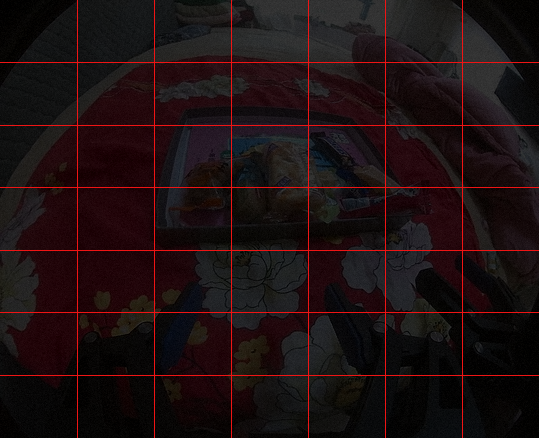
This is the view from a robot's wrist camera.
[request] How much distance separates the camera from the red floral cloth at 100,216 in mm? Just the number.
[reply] 178
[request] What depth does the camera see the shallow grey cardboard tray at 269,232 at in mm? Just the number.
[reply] 191
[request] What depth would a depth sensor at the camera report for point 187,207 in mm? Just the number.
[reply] 195
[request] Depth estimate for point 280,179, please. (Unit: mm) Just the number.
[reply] 174
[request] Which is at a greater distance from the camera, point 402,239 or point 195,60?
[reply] point 195,60
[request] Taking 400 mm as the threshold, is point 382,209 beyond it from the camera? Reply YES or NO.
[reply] NO.
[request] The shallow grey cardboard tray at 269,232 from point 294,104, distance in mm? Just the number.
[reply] 306
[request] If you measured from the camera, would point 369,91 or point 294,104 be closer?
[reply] point 294,104
